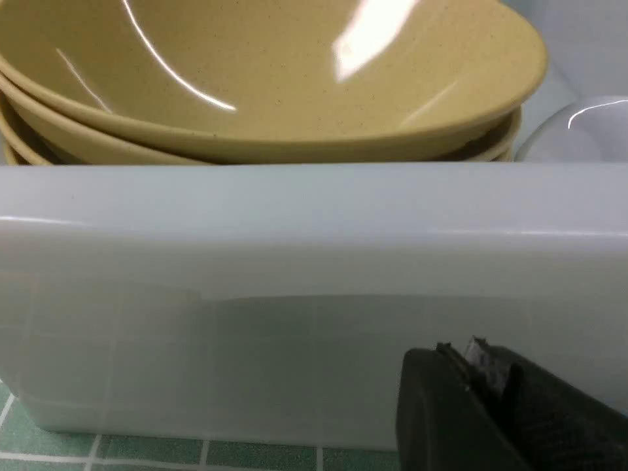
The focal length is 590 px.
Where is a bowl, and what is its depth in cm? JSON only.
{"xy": [244, 80], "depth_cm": 31.6}
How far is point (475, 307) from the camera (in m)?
0.16
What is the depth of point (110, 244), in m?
0.13
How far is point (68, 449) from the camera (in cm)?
25.8
